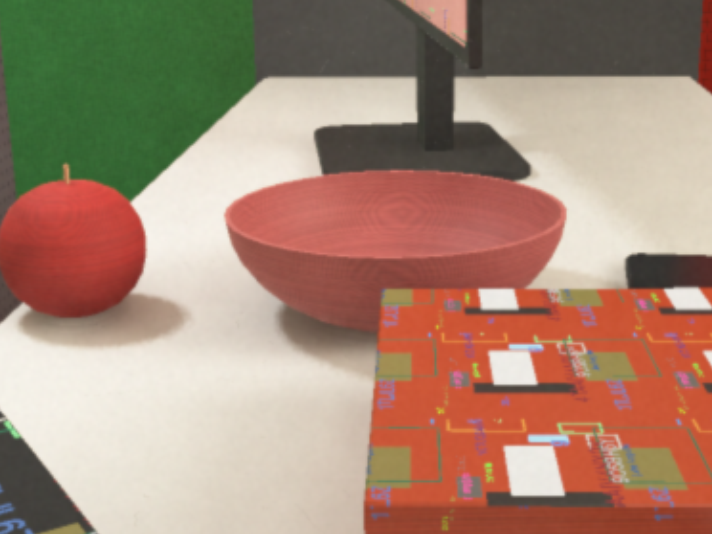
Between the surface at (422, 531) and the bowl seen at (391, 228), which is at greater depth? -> the bowl seen at (391, 228)
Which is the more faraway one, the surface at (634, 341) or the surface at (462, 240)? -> the surface at (462, 240)
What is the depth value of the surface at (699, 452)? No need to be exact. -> approx. 0.37 m
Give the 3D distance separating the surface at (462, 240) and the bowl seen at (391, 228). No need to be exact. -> approx. 0.05 m
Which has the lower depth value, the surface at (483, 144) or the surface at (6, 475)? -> the surface at (6, 475)
